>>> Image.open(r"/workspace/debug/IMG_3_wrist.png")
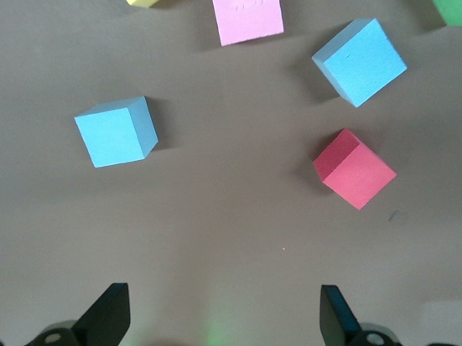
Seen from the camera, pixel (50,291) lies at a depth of 53cm.
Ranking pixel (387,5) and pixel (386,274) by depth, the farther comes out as pixel (386,274).
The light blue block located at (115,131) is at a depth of 35cm.
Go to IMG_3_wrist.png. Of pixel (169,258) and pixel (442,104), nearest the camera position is pixel (442,104).
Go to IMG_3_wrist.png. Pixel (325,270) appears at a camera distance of 50cm.
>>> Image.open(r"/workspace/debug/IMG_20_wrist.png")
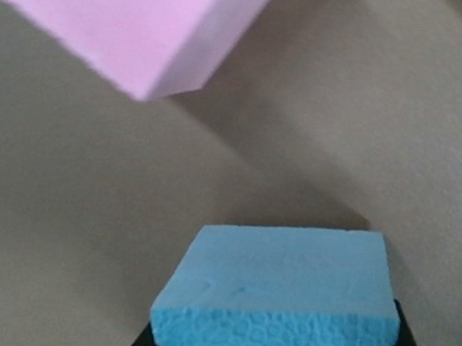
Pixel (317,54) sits 17cm from the camera.
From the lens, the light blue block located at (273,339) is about 13cm away.
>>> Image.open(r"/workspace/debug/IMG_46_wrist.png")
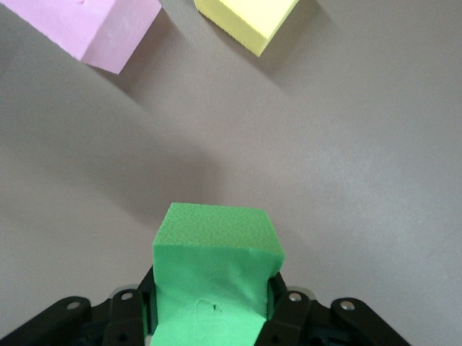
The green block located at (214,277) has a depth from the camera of 13cm.
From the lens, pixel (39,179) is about 25cm away.
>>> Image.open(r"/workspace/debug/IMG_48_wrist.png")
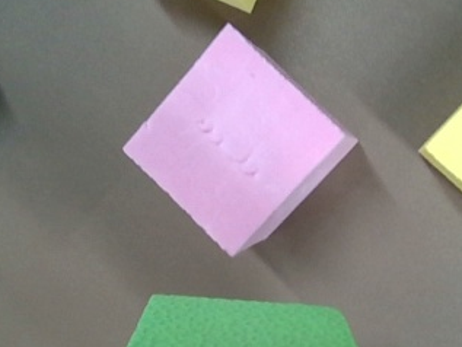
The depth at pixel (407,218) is 25cm.
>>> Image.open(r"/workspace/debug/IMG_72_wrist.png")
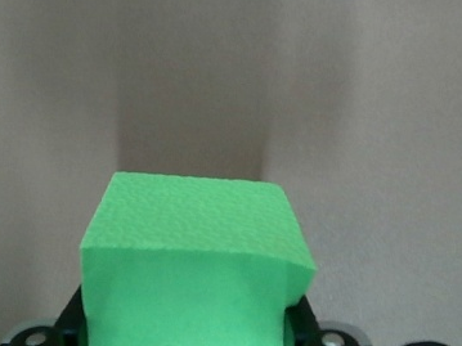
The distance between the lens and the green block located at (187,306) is 13cm.
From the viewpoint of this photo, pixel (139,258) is 13cm away.
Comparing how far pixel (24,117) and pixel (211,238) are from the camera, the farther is pixel (24,117).
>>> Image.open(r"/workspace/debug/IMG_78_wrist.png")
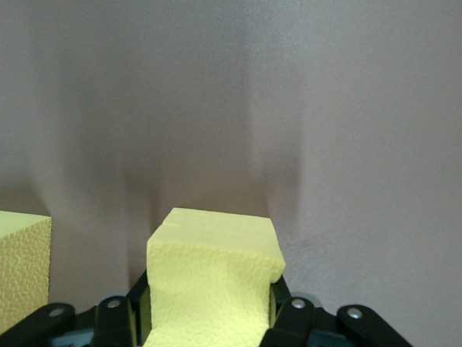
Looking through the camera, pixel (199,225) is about 15cm away.
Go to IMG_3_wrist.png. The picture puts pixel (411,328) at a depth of 54cm.
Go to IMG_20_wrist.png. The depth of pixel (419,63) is 17cm.
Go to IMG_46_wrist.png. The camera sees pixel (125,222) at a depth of 25cm.
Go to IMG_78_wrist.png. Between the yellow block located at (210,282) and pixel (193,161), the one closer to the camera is the yellow block located at (210,282).
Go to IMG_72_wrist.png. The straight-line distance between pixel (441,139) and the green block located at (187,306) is 13cm.
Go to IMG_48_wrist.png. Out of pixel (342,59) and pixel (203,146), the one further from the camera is pixel (342,59).
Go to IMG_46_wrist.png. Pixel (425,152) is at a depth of 24cm.
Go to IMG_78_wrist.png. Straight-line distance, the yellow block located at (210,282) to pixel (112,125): 11cm.
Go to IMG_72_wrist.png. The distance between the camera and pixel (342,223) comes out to 22cm.
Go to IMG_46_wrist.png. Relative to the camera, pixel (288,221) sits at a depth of 25cm.
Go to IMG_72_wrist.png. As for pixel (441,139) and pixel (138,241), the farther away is pixel (441,139).
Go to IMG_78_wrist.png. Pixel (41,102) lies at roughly 18cm from the camera.
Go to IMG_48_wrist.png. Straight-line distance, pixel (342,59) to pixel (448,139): 8cm.
